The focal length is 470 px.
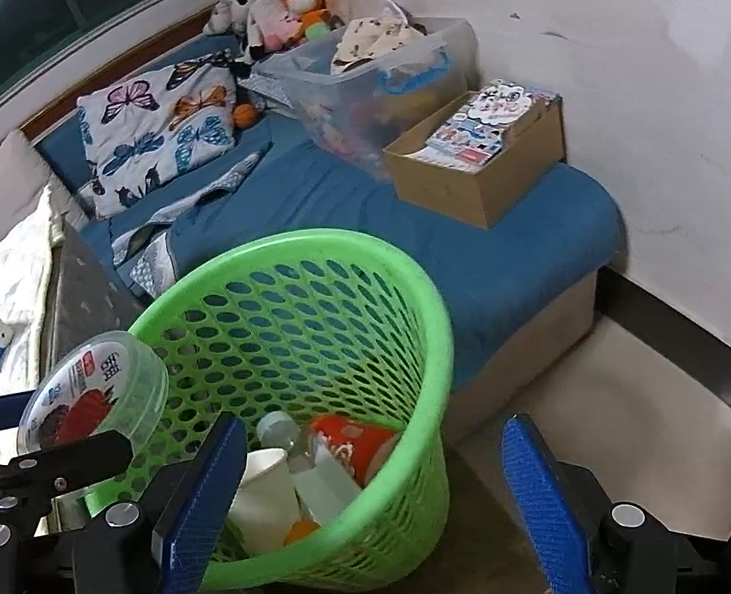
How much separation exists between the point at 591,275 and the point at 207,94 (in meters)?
1.332

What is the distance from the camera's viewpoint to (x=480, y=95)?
2.707 feet

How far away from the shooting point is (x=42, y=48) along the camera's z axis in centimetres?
173.7

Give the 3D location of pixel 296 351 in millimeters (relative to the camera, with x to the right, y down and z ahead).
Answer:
(-64, 51, 433)

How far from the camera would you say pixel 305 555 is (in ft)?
0.611

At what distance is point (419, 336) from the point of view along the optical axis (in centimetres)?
30.6

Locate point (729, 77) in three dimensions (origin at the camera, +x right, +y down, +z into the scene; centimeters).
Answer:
(46.0, -28.0, 41.0)

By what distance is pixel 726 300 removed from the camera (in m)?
0.606

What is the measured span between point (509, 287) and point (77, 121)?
1581 mm

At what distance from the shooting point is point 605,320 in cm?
93.0

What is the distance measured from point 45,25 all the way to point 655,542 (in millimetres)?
2757

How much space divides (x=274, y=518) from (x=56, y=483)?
8.71 inches

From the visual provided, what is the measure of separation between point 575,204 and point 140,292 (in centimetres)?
94.0

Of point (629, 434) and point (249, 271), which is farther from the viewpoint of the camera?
point (629, 434)

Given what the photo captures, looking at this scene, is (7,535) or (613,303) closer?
(7,535)

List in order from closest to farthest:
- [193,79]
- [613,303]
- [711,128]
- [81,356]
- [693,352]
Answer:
[81,356] < [711,128] < [693,352] < [613,303] < [193,79]

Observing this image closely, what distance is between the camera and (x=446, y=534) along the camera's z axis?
39.2 centimetres

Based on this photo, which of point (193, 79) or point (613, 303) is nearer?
point (613, 303)

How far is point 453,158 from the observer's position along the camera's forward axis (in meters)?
0.730

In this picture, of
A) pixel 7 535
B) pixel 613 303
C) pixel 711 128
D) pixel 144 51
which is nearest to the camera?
pixel 7 535

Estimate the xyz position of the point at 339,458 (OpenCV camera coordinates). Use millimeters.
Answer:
(-24, 147, 410)

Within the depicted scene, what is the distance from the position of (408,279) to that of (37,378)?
0.979 ft

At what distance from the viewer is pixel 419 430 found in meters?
0.213
